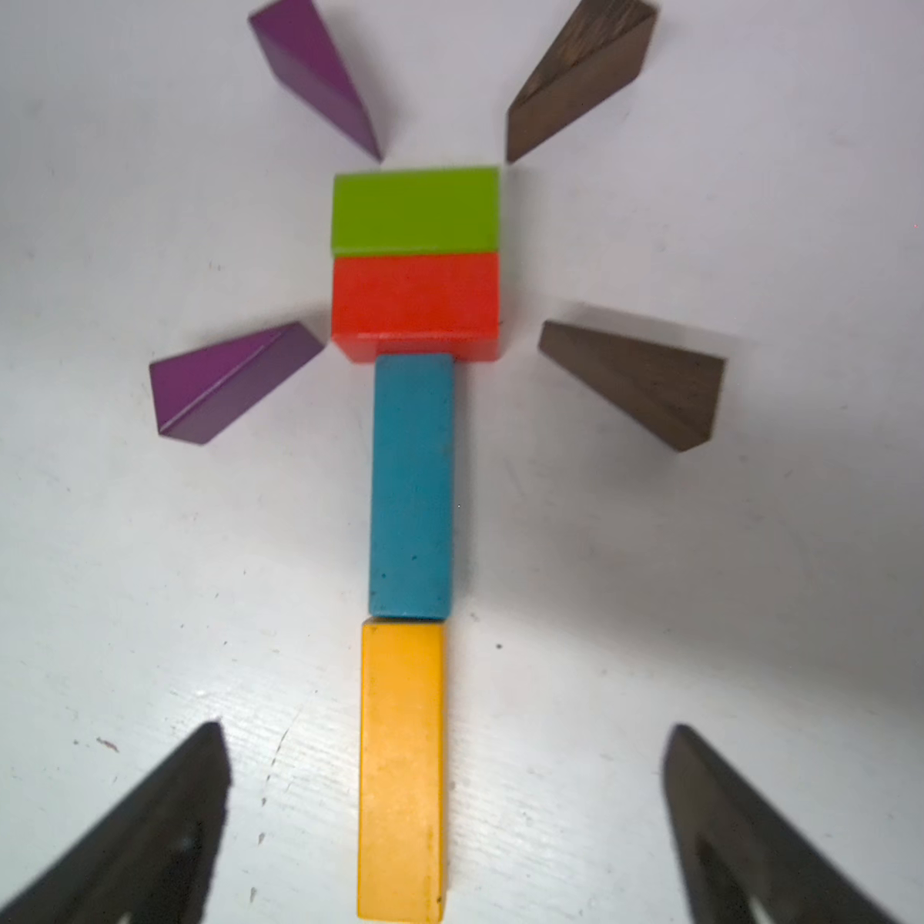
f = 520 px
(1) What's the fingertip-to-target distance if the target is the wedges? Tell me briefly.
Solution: Right now, the wedges is 14.7 cm from the gripper tips.
